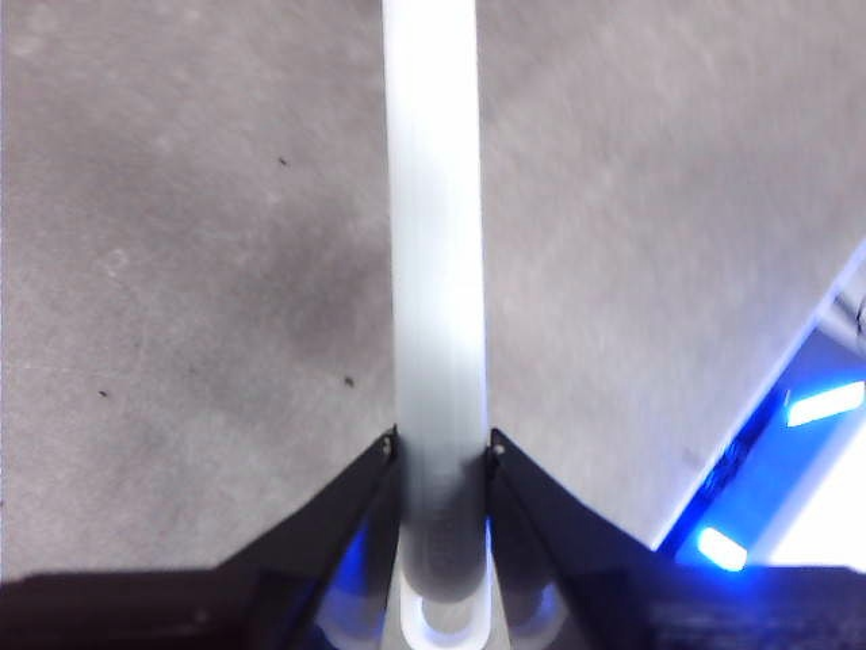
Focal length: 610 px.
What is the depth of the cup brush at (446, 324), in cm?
11.5
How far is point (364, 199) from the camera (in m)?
0.305
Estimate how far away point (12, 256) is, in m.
0.320
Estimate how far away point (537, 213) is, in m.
0.295
